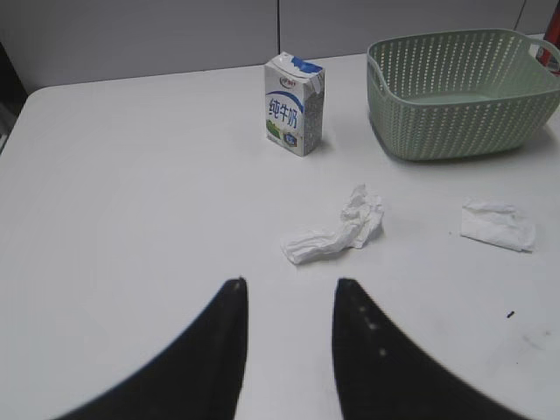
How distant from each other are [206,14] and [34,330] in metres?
0.47

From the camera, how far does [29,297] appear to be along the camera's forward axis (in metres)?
0.40

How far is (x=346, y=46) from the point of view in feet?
2.34

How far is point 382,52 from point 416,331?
0.37m

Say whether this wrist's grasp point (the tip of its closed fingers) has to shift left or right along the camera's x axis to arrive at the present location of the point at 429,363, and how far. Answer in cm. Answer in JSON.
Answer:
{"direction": "right", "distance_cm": 2.4}

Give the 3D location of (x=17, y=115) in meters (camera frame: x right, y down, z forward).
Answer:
(-0.391, -0.120, 0.646)

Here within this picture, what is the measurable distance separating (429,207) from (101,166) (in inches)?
15.26

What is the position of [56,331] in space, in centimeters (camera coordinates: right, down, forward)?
(-19.2, 11.7, 37.4)

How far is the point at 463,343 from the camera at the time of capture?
0.36 meters

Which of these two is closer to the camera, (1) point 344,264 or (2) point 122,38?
(1) point 344,264

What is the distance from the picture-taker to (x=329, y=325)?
14.70 inches

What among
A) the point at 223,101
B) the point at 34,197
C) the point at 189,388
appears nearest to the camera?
the point at 189,388

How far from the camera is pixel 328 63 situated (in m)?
0.70

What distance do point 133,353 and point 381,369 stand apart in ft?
1.08

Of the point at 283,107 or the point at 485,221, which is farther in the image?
the point at 283,107

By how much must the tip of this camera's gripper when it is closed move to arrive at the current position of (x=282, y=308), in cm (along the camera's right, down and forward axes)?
(-0.1, 6.6, 26.7)

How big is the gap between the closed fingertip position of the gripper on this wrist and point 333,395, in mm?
246

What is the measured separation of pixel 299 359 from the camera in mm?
353

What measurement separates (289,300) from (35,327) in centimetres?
22.1

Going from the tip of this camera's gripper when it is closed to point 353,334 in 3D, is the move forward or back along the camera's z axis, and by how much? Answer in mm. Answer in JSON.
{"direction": "back", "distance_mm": 28}

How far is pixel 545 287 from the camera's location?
39.9cm

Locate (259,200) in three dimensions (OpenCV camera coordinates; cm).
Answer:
(-2.3, 0.6, 48.3)

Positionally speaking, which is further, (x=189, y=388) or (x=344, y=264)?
(x=344, y=264)

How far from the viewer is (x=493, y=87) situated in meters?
0.61

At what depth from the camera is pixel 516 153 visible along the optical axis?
21.12 inches

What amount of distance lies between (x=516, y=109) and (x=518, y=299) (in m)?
0.20

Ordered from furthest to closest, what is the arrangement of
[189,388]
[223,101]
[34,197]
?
[223,101], [34,197], [189,388]
